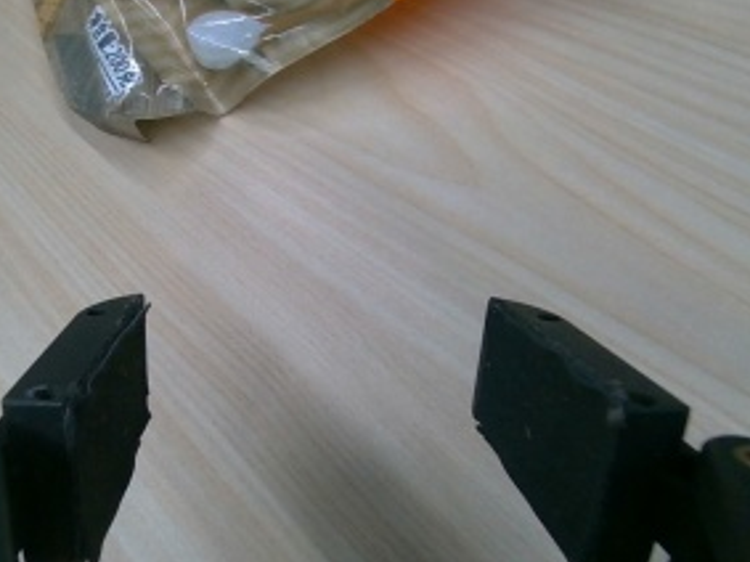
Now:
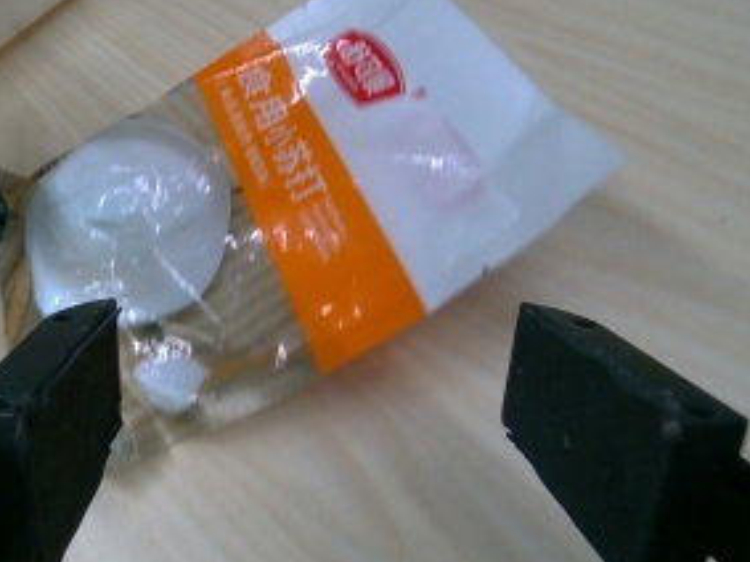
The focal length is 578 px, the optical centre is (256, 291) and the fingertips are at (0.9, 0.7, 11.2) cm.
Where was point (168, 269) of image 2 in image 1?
out of view
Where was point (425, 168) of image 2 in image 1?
out of view
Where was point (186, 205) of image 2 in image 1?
out of view
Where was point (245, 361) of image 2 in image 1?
[308, 12]
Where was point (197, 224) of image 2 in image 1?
out of view
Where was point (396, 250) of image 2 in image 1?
out of view
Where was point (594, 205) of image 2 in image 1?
out of view
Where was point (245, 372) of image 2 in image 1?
[308, 19]
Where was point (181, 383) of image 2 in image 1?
[238, 41]
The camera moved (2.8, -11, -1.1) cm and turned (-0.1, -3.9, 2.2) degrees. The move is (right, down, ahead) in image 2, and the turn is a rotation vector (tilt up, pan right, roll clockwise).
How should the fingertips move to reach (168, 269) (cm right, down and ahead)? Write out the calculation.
Match in image 1: out of view, so can't triangulate
Estimated depth ≈ 19.9 cm
Right of the camera = (x − centre x) × depth / focal length = (168 − 256) × 19.9 / 578 = -3.0 cm
Down from the camera = (y − centre y) × depth / focal length = (269 − 291) × 19.9 / 578 = -0.8 cm
Offset = (right, down, depth) − fingertips = (-3.0, -0.8, 19.9) − (0.9, 0.7, 11.2) = (-3.9, -1.5, 8.7) cm
If I closed now, would that point be between the fingertips? no
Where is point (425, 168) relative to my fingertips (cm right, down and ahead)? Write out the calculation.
Match in image 1: out of view, so can't triangulate
Estimated depth ≈ 18.5 cm
Right of the camera = (x − centre x) × depth / focal length = (425 − 256) × 18.5 / 578 = 5.4 cm
Down from the camera = (y − centre y) × depth / focal length = (168 − 291) × 18.5 / 578 = -3.9 cm
Offset = (right, down, depth) − fingertips = (5.4, -3.9, 18.5) − (0.9, 0.7, 11.2) = (4.5, -4.6, 7.3) cm
If I closed now, would that point be between the fingertips? no
